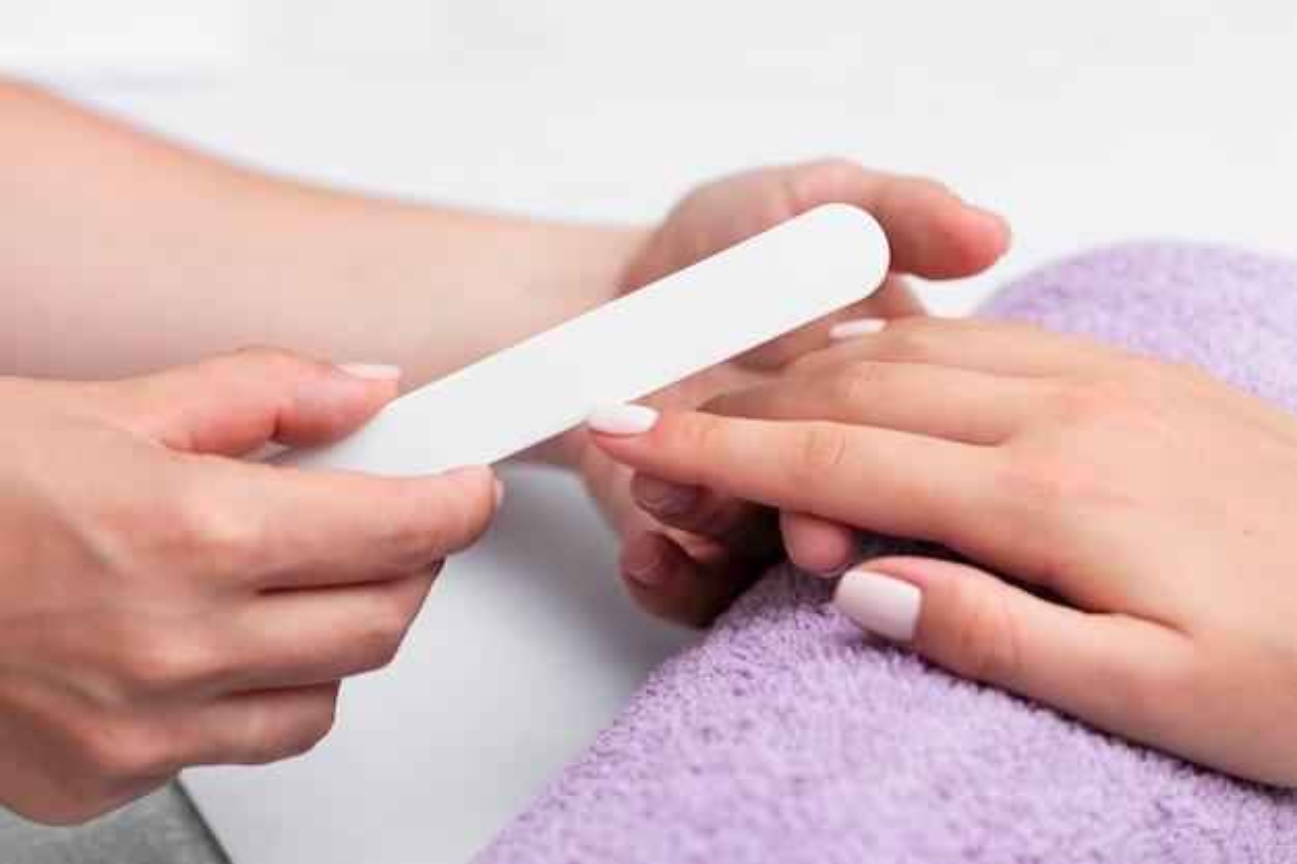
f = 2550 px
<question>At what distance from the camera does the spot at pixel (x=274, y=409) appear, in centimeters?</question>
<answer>47.2cm</answer>
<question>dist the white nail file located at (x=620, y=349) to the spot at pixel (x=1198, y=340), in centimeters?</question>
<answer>15.6cm</answer>
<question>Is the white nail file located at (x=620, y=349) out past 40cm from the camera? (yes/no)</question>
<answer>yes</answer>
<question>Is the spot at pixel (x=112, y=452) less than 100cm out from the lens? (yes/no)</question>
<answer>yes</answer>
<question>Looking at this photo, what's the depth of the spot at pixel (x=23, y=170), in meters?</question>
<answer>0.639m</answer>
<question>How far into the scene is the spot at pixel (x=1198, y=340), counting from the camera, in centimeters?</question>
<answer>56.9cm</answer>
